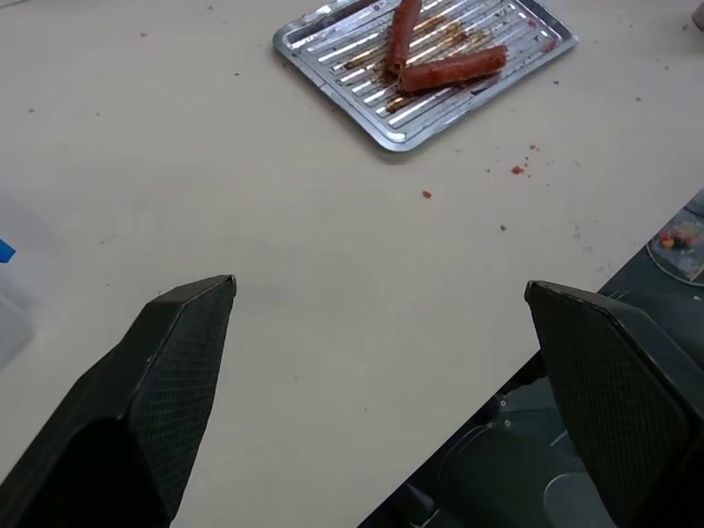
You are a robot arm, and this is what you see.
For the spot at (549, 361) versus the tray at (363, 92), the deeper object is the tray at (363, 92).
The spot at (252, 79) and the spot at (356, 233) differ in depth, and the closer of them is the spot at (356, 233).
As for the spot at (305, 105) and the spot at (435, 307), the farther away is the spot at (305, 105).
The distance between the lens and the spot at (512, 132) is 34.4 centimeters.
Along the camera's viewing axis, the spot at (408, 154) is 33.4 centimeters out.
